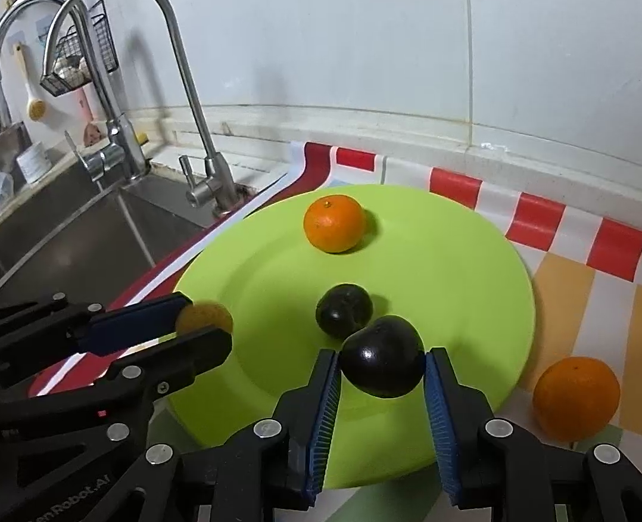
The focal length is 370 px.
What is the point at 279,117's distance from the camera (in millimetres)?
376

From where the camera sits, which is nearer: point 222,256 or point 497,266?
point 497,266

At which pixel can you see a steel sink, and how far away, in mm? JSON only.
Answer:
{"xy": [78, 232], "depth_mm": 450}

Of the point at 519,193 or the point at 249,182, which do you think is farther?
the point at 249,182

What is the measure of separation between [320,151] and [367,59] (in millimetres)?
99

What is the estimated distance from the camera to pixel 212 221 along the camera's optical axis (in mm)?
363

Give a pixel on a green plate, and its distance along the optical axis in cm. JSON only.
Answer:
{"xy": [453, 261], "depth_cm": 21.2}

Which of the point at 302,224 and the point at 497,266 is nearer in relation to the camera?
the point at 497,266

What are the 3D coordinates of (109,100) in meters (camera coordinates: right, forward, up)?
(-0.327, 0.446, 0.233)

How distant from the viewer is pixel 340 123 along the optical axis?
0.33 metres

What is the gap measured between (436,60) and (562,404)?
0.782 ft

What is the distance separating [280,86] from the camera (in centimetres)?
35.1

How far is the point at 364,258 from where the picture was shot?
239 millimetres

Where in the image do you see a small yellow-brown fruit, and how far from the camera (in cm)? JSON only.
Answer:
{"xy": [205, 316], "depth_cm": 15.8}

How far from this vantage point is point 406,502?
0.418ft

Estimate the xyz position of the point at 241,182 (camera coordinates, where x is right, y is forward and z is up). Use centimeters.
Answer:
(-8.7, 38.5, 8.3)

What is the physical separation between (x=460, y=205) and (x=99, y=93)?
0.52 m

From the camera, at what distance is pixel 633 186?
0.18 metres

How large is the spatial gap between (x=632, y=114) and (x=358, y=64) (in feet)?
0.71

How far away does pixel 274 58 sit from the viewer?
1.087ft

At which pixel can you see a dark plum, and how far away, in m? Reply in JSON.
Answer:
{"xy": [343, 307], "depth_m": 0.182}
